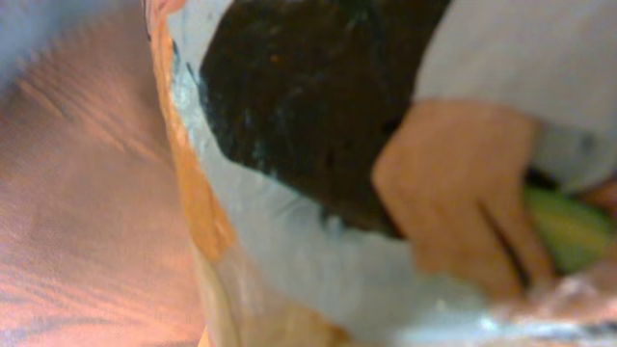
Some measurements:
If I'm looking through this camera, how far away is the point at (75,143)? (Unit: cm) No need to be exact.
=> 35 centimetres
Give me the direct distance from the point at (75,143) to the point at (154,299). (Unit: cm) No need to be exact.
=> 21 centimetres
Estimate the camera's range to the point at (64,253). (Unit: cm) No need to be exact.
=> 33 centimetres
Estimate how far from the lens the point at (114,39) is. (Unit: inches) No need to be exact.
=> 16 inches
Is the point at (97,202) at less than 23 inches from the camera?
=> yes
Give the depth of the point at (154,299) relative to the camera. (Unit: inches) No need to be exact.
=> 15 inches
